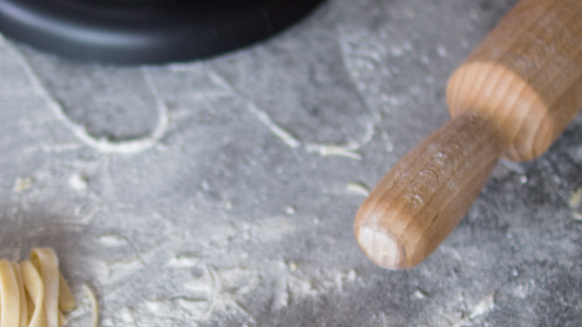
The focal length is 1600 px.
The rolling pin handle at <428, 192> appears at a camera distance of 605 mm.
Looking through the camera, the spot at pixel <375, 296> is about 658 mm away.
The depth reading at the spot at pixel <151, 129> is 716 mm.
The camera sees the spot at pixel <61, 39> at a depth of 729 mm.
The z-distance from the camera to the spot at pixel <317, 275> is 664 mm.
